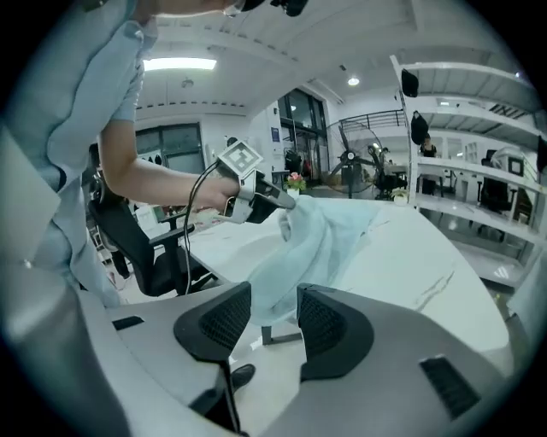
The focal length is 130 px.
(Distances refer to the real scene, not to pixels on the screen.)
The Euclidean distance from the spot at column 232, row 198 to the spot at column 269, row 142 measures 387.4 cm.
Measured in 3D, the distance from the spot at column 187, row 169 to the spot at column 247, row 244 is 328.9 cm.
Of the spot at column 187, row 169 and the spot at column 232, row 198, the more remote from the camera is the spot at column 187, row 169.
